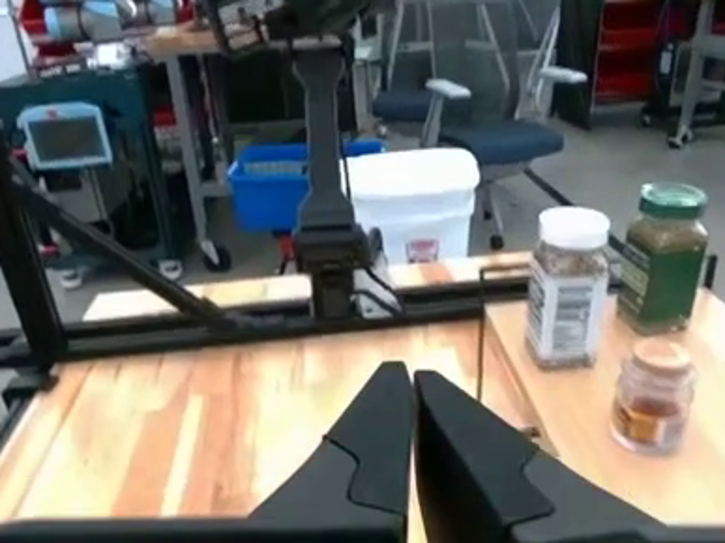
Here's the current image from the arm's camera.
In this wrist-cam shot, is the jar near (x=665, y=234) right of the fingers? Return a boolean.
true
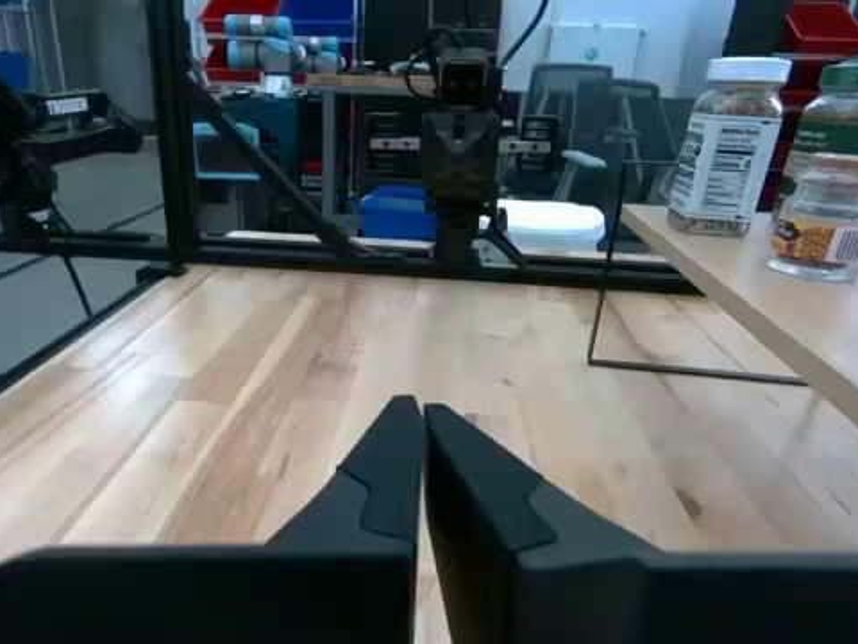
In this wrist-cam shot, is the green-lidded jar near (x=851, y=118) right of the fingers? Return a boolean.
true
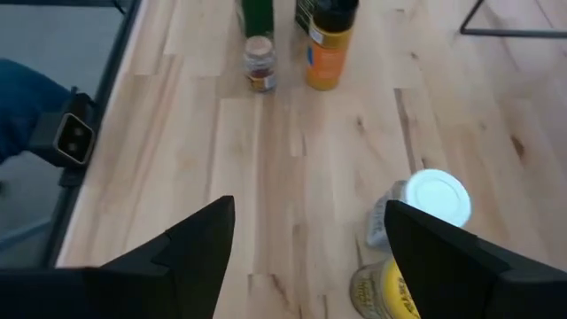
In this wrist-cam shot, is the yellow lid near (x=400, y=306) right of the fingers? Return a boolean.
true
